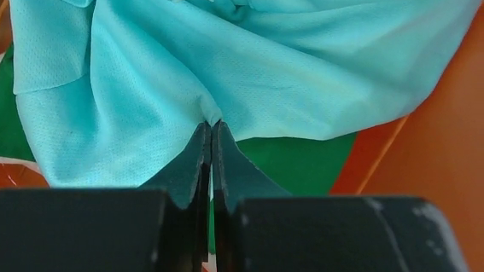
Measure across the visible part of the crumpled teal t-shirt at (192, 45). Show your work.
Actual size ~ 23.2 cm
Edges: (14, 45), (458, 45)
Size in the image = 458 - 14 = 444 px
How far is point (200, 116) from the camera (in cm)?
15.1
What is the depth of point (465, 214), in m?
0.154
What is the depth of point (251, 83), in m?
0.167
